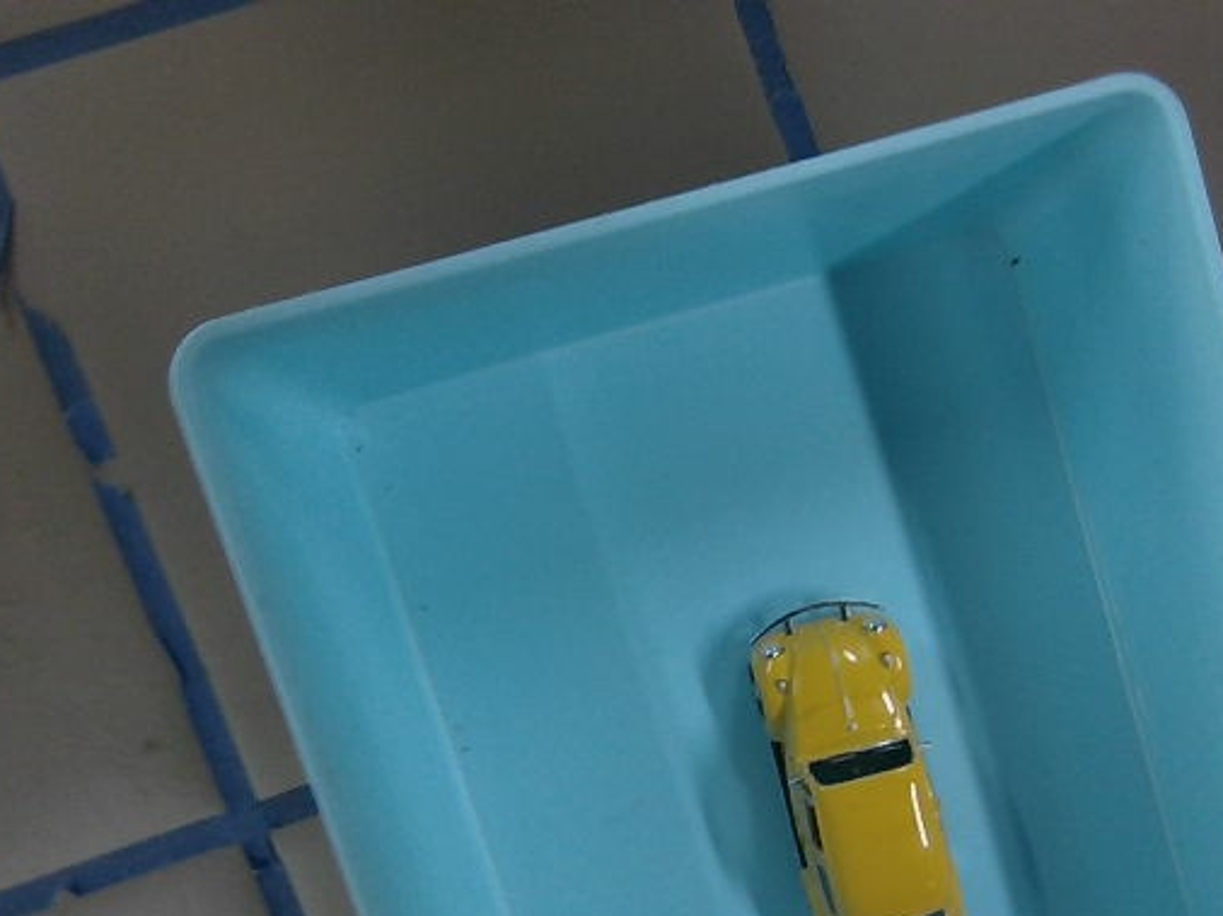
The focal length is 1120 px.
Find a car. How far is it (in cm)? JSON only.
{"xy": [830, 663], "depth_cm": 33.3}
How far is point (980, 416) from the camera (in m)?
0.361
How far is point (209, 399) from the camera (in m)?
0.247
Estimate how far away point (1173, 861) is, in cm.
38.1
